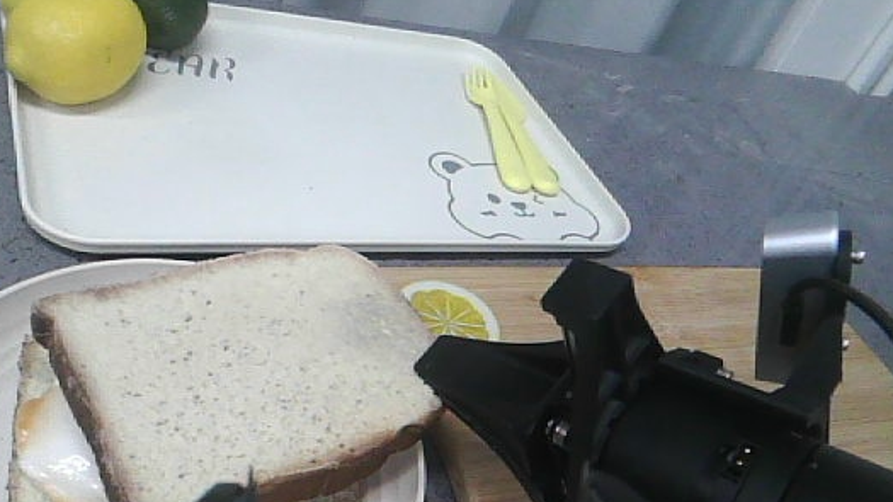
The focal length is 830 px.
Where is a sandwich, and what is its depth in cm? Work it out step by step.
Pixel: (252, 366)
Edges: (13, 440), (423, 382)
Span in pixels = sqrt((423 - 13)^2 + (440 - 382)^2) = 414 px
True span ≈ 15.0 cm
Depth = focal length * true span / span in pixels = 830 * 15.0 / 414 = 30.1 cm
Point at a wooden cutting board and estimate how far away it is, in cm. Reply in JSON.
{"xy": [699, 307], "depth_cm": 51.4}
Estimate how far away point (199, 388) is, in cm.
30.4
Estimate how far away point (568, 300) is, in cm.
23.4
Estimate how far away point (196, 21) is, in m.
0.543
